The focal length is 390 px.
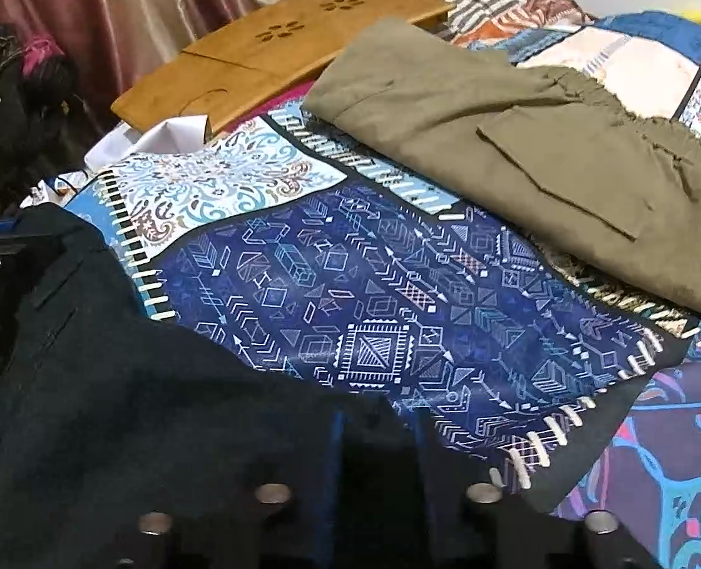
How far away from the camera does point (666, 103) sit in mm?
266

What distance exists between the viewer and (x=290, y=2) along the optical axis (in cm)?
61.1

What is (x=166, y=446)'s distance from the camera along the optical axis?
106mm

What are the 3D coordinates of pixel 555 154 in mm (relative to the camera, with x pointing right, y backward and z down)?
(125, -208, -85)

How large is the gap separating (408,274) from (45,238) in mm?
196

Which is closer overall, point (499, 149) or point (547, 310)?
point (547, 310)

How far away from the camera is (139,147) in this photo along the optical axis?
0.338m

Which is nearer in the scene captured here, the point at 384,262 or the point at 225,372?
the point at 225,372

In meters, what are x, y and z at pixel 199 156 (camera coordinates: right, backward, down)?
(-0.115, -0.271, -0.100)

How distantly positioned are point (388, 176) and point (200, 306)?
5.57 inches

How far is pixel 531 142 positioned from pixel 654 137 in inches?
4.58

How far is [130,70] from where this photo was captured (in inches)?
42.32

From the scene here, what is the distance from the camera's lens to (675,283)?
0.155 m

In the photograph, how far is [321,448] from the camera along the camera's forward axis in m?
0.091

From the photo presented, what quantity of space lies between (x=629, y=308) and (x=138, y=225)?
0.920 ft

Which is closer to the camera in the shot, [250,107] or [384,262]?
[384,262]

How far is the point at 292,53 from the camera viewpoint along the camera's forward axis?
0.463m

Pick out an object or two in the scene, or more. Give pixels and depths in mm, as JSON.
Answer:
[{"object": "olive pants", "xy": [540, 150], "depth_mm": 212}, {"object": "quilt", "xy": [383, 300], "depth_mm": 179}, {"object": "board", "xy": [283, 50], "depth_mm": 474}]
